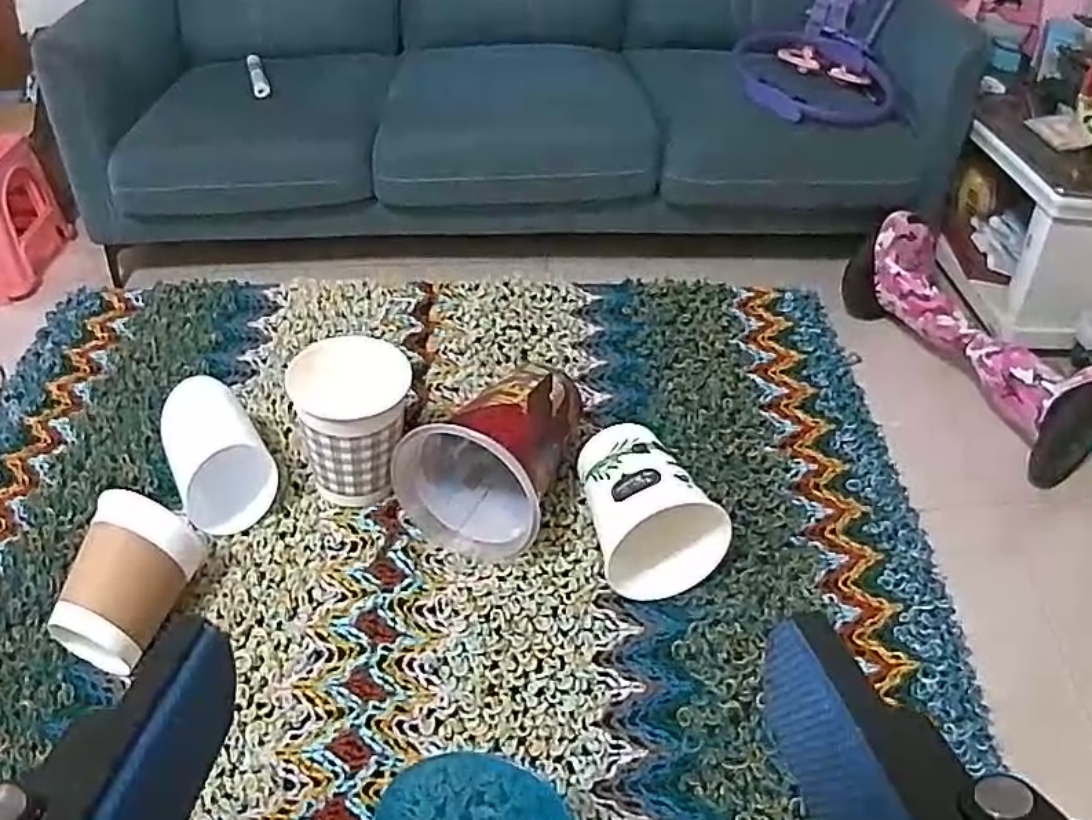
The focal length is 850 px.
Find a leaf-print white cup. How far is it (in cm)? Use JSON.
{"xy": [650, 517], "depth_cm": 42.1}
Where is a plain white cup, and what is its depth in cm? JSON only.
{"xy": [216, 455], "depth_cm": 45.7}
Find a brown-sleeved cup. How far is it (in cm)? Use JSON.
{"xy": [127, 579], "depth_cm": 40.1}
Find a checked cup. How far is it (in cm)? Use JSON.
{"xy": [350, 421], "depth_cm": 45.1}
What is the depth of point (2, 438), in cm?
54.7
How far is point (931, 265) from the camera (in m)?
1.63
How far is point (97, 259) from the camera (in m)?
1.93
